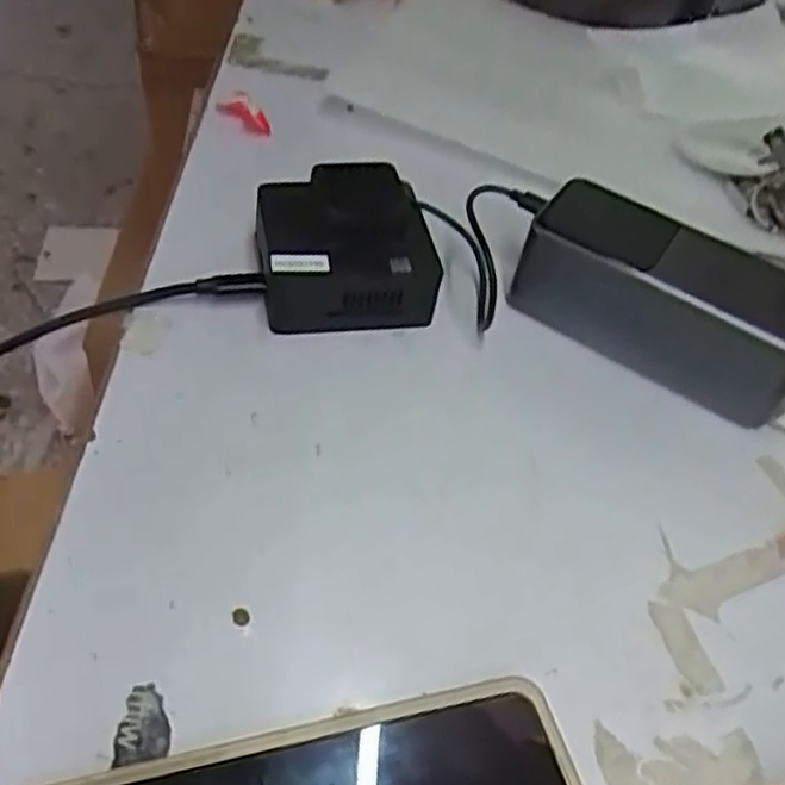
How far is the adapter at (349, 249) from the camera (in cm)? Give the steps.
Endpoints: (257, 250), (437, 251)
Actual size ≈ 8.4 cm
Apparent size = √((437 - 257)² + (251 - 250)²) = 180 px
Focal length ≈ 870 px
Distance = focal length · actual size / apparent size = 870 · 8.4 / 180 = 40.6 cm
